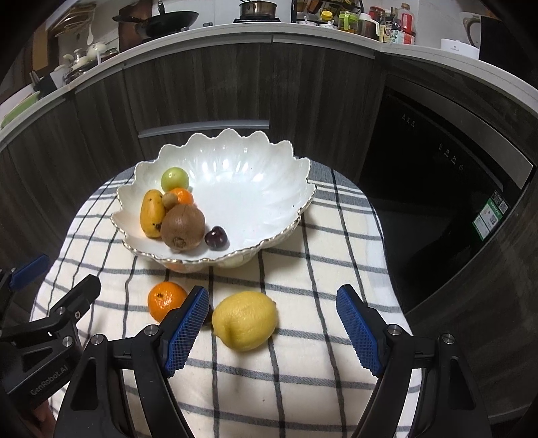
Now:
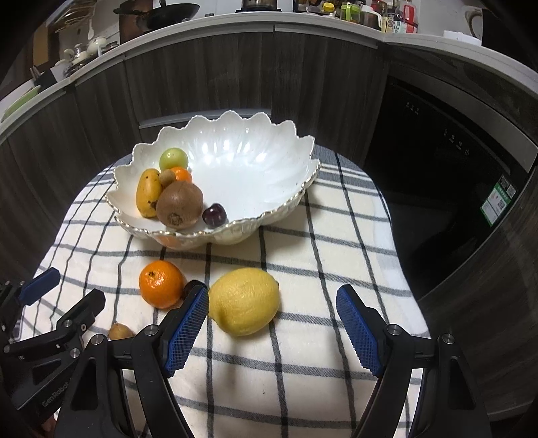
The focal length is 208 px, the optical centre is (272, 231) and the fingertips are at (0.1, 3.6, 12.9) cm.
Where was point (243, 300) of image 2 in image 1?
[245, 322]
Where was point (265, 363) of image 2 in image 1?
[264, 373]
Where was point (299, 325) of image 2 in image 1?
[295, 340]
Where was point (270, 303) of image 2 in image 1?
[268, 322]
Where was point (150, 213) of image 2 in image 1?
[154, 234]
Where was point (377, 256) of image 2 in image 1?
[368, 275]
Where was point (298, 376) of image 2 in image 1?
[294, 386]
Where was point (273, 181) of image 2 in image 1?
[271, 201]
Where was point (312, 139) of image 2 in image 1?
[308, 162]
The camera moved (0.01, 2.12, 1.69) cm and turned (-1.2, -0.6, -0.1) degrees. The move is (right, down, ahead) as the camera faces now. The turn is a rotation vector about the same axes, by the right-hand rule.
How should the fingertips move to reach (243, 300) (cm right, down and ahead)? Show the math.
Same point in image 1: (245, 322)
Lens distortion: too large to triangulate
Depth ≈ 14.4 cm
Right of the camera ≈ -2.1 cm
Down from the camera ≈ 5.0 cm
From the fingertips = (right, down, depth) - fingertips = (-2.1, 5.0, 14.4) - (0.1, 3.6, 12.9) = (-2.2, 1.4, 1.5) cm
If I closed now, would that point be between the fingertips? maybe
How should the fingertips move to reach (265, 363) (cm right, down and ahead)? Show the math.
Same point in image 1: (264, 373)
Lens distortion: too large to triangulate
Depth ≈ 15.5 cm
Right of the camera ≈ -0.6 cm
Down from the camera ≈ 11.4 cm
From the fingertips = (right, down, depth) - fingertips = (-0.6, 11.4, 15.5) - (0.1, 3.6, 12.9) = (-0.7, 7.8, 2.6) cm
If I closed now, would that point be between the fingertips? no
